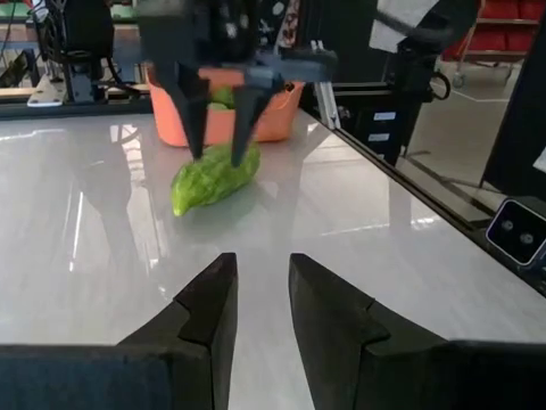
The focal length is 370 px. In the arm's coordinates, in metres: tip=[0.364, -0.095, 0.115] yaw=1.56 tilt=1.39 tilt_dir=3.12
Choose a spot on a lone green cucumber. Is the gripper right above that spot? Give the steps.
Lone green cucumber: pixel (213, 180)
Going straight down, the gripper lands: below the picture
Gap right in the picture ≈ -0.026 m
Gap up in the picture ≈ 0.223 m
Picture right, in the arm's axes = (cos(yaw), sin(yaw)) = (cos(1.56), sin(1.56)) = (0.011, 1.000)
Picture up, in the arm's axes = (-sin(yaw), cos(yaw)) = (-1.000, 0.011)
Move = gap right × picture right + gap up × picture up = -0.026 × (0.011, 1.000) + 0.223 × (-1.000, 0.011) = (-0.223, -0.024) m
Goal = tip + move = (0.364, -0.095) + (-0.223, -0.024) = (0.141, -0.119) m
Length of the move = √((-0.223)² + (-0.024)²) = 0.224 m
Lined up (within 0.02 m)? 0.224 ≥ 0.02, so no
